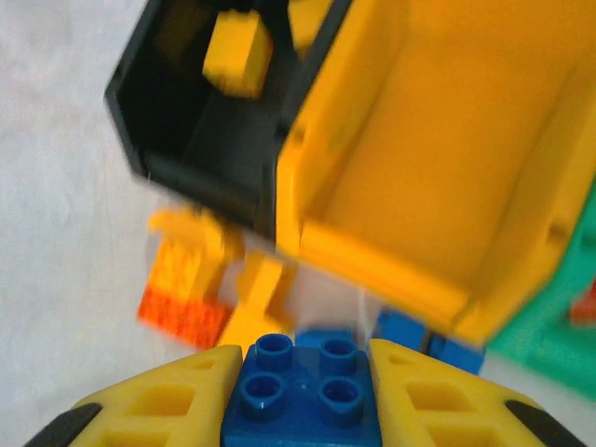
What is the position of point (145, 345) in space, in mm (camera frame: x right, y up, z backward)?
(-111, -91, -272)

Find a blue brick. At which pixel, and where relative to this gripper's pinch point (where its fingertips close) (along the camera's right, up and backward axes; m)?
[302, 391], offset (0.000, 0.001, 0.019)

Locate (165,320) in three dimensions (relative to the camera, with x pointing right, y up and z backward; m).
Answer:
(-0.086, -0.064, -0.245)

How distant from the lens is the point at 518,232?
166mm

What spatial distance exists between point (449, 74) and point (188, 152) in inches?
7.48

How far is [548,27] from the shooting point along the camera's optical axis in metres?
0.190

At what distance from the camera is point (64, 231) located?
30.9 cm

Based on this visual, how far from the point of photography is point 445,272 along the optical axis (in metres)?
0.215

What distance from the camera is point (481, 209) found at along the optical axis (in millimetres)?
215

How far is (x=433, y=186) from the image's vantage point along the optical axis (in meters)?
0.224

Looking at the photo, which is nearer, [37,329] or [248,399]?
[248,399]

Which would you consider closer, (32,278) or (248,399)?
(248,399)

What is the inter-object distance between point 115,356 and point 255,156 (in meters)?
0.186

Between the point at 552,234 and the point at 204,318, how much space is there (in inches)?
7.64

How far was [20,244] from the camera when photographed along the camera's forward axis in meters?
0.322

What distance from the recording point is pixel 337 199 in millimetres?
239

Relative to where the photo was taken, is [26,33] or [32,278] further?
[26,33]

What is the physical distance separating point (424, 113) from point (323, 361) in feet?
0.647
